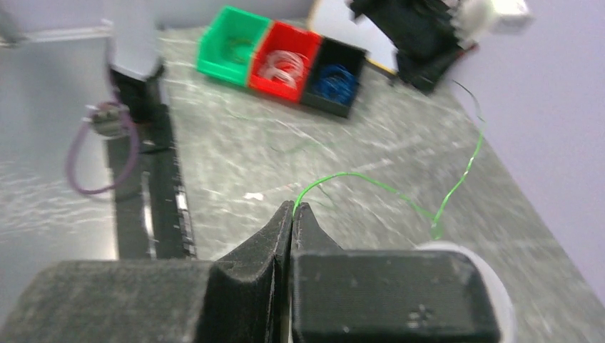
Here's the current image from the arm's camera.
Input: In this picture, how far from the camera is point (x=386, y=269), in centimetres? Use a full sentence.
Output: Along the camera's viewing axis, point (x=386, y=269) is 3.3 centimetres out.
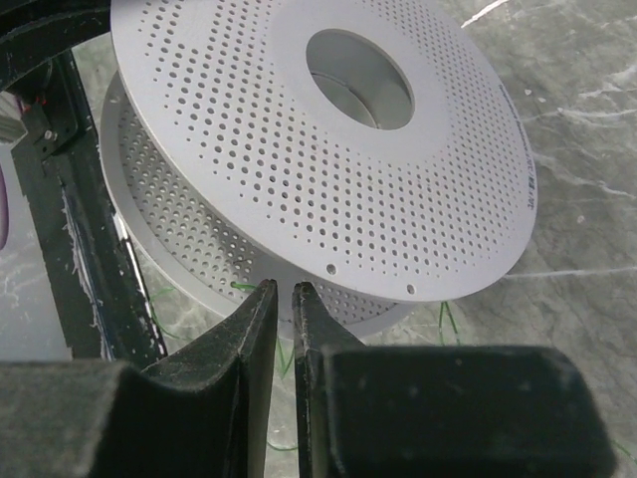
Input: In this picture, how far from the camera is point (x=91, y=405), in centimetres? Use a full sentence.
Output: Along the camera's viewing axis, point (x=91, y=405) is 3.1 centimetres out.
